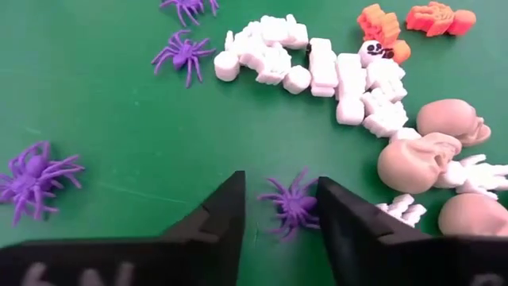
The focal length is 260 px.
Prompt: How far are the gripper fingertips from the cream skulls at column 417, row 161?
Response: 0.056 m.

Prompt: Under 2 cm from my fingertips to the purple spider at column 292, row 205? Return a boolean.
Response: True

